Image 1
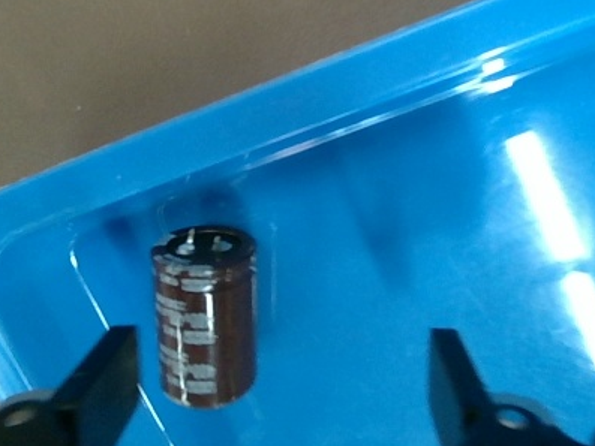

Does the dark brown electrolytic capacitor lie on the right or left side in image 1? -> left
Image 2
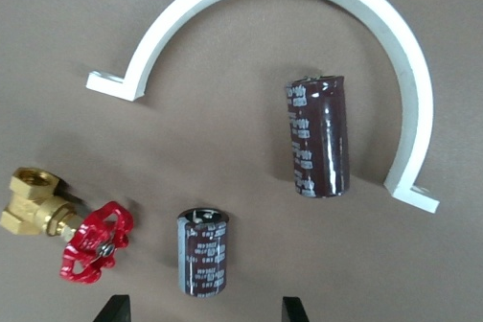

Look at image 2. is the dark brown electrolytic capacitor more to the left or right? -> right
